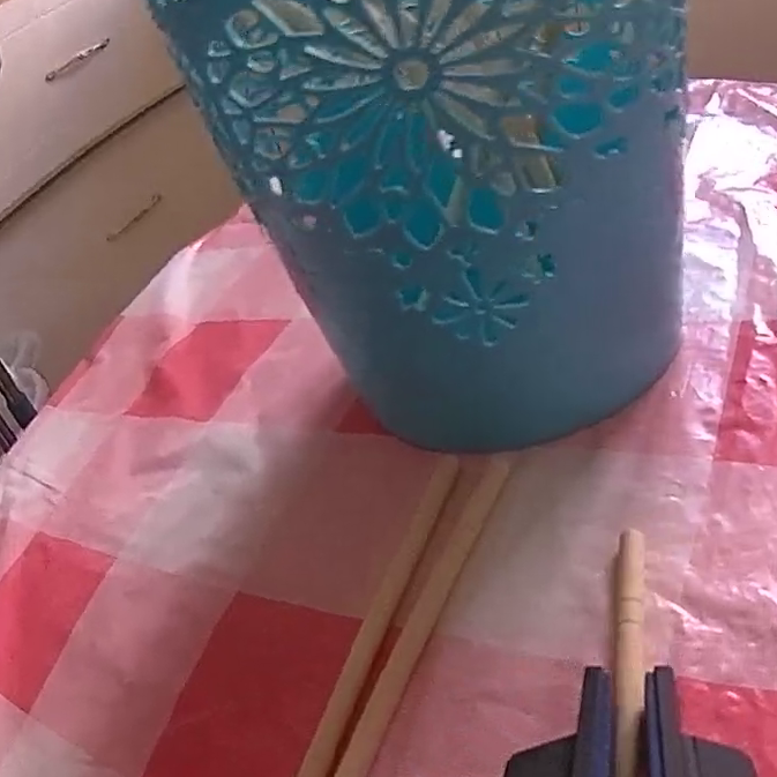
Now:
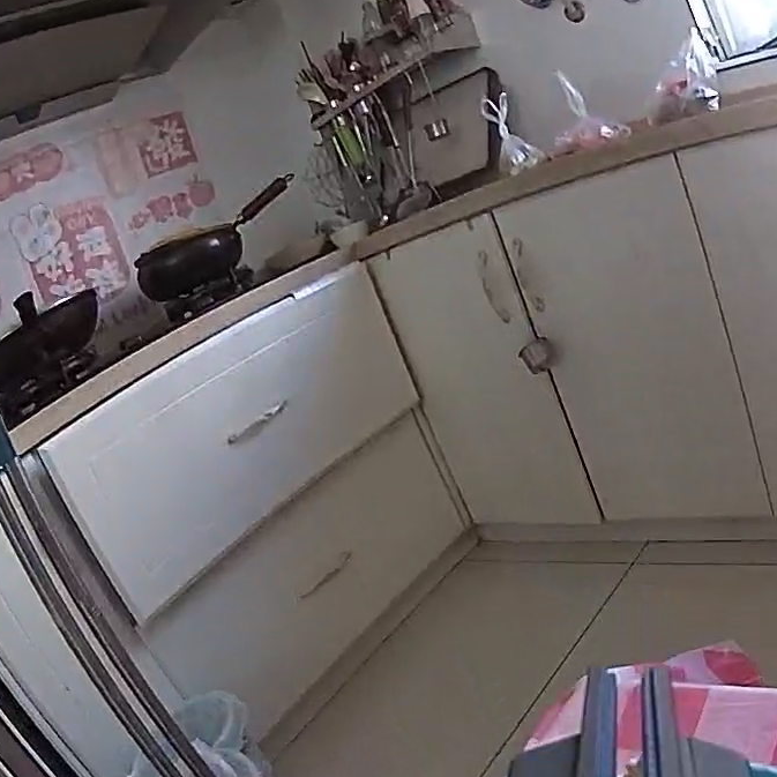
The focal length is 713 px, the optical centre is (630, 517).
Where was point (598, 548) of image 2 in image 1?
hidden
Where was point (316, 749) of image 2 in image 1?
hidden
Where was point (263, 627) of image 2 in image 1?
[68, 271]
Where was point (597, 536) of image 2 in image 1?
hidden
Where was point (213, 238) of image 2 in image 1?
out of view
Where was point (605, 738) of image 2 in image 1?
on the gripper
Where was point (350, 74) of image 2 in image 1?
out of view
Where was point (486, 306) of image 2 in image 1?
out of view
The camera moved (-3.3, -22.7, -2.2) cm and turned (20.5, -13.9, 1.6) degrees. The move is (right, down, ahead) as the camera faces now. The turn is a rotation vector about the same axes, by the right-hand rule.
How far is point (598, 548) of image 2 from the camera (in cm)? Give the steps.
In image 1: hidden, so can't triangulate
Depth by eye ≈ 152.7 cm
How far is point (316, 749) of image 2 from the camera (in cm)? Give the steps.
In image 1: hidden, so can't triangulate
Depth by eye ≈ 121.2 cm
